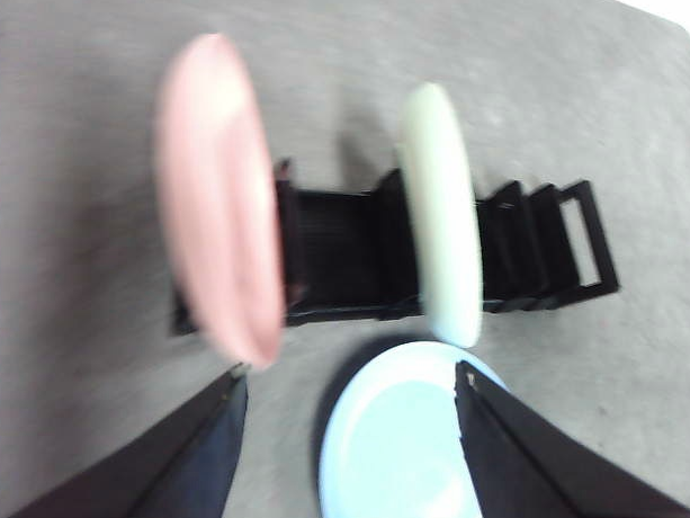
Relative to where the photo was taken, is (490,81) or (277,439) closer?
(277,439)

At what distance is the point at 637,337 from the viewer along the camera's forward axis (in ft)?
1.938

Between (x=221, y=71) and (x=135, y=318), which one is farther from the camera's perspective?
(x=135, y=318)

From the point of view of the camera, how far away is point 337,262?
44.1 centimetres

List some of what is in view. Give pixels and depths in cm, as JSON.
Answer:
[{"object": "blue plate", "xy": [400, 437], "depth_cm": 41.8}, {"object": "rack", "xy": [333, 250], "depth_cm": 44.4}, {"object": "green plate", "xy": [444, 205], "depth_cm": 30.9}]

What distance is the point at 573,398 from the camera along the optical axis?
1.704ft

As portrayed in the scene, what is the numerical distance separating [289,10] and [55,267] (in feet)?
1.110

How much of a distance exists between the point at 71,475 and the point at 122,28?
13.70 inches

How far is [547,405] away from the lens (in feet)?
1.645

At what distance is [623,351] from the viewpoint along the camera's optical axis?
572 millimetres

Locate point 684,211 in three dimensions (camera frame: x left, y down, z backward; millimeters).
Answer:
(-481, -68, -720)

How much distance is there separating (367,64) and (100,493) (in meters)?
0.532

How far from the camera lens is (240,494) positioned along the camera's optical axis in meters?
0.359

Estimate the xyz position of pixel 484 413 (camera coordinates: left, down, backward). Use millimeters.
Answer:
(-26, 29, -97)

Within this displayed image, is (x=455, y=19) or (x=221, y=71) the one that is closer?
(x=221, y=71)

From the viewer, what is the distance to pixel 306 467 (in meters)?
0.384

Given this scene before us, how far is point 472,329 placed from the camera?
33.4 centimetres

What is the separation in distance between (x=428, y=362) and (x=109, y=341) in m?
0.252
